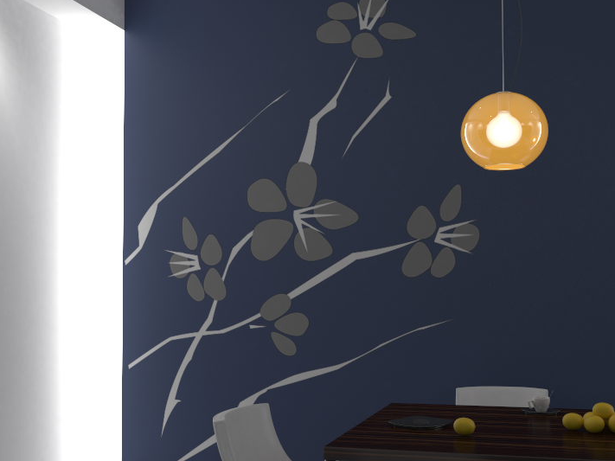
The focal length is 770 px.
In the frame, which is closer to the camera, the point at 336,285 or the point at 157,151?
the point at 336,285

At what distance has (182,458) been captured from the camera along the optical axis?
519 centimetres

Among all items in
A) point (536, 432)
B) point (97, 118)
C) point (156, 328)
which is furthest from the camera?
point (97, 118)

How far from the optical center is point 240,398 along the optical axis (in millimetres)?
5094

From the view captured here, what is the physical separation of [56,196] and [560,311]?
3364 millimetres

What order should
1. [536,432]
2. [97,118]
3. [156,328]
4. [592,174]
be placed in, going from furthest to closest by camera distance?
[97,118] → [156,328] → [592,174] → [536,432]

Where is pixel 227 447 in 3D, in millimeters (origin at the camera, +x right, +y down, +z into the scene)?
(-341, 921, 3248)

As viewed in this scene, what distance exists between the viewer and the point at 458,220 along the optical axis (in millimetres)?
4719

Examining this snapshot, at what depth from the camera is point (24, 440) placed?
4.88 meters

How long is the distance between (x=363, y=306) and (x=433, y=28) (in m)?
1.81

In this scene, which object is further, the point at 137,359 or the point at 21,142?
the point at 137,359

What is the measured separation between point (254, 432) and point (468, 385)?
1.60m

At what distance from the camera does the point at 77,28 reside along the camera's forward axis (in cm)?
557

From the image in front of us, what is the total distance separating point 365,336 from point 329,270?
1.60 ft

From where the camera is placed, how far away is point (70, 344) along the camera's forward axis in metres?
5.35

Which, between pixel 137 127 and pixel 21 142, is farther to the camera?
pixel 137 127

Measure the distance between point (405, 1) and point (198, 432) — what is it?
124 inches

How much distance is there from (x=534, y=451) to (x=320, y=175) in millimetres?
2776

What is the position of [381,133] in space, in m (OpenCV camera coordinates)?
(0.48, -0.62, 4.92)

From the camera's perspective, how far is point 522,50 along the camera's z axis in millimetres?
4674

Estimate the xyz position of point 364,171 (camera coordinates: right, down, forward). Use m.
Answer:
(0.37, -0.38, 4.94)

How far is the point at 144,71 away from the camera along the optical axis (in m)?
5.51

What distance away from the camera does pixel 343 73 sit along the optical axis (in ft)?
16.5
